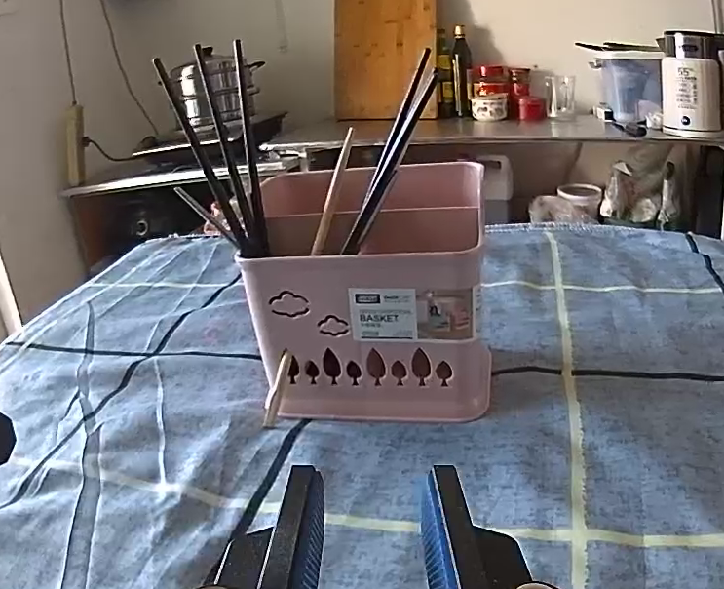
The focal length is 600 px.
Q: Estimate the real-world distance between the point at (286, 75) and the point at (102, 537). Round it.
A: 1.7 meters.
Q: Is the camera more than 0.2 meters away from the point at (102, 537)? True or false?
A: True.
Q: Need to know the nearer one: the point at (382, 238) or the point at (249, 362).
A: The point at (382, 238).
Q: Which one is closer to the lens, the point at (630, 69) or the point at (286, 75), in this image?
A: The point at (630, 69).
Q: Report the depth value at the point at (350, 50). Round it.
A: 1.7 meters.
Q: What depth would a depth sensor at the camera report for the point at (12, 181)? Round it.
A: 1.4 meters.
